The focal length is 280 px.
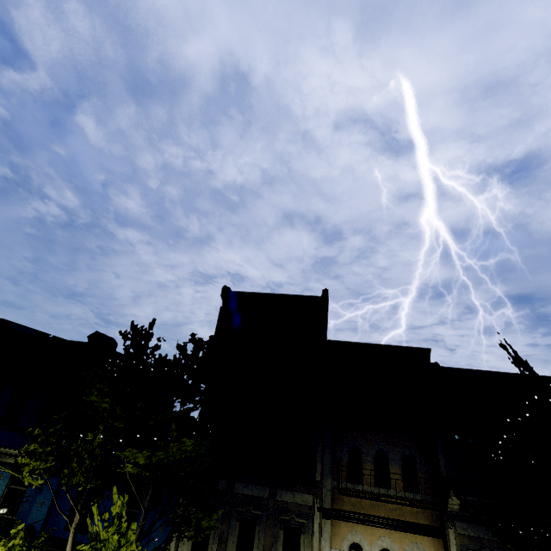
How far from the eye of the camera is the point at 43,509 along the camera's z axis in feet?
34.5

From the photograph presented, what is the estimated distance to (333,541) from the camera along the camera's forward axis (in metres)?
9.52

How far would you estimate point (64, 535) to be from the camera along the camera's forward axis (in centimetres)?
1028

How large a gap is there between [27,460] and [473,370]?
14195mm

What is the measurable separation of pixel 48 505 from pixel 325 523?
10.5 meters

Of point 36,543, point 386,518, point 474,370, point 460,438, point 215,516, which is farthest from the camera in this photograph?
point 474,370

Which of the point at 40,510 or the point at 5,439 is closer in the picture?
the point at 40,510

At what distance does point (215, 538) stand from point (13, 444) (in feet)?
31.9

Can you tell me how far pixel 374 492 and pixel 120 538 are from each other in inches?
321

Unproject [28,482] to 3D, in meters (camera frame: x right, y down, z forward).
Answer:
(-7.04, 5.91, 7.86)

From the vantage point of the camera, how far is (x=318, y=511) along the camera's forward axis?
31.7ft

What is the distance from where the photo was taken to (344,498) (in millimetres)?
10023

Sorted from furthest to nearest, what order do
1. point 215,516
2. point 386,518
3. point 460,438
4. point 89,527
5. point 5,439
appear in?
1. point 5,439
2. point 460,438
3. point 386,518
4. point 215,516
5. point 89,527

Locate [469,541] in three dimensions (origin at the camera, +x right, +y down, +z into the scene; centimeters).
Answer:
(624, 853, 885)

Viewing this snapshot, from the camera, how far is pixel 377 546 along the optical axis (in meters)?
9.32

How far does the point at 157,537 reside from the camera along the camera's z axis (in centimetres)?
973

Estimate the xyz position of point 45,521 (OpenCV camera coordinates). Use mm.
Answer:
(-8719, 9305, 10430)

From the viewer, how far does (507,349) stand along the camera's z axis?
25.5 feet

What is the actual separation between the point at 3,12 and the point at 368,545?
137m

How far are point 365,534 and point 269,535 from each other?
10.8ft

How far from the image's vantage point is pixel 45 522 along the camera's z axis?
10.4m

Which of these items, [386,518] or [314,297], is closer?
[386,518]

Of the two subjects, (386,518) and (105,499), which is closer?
(386,518)
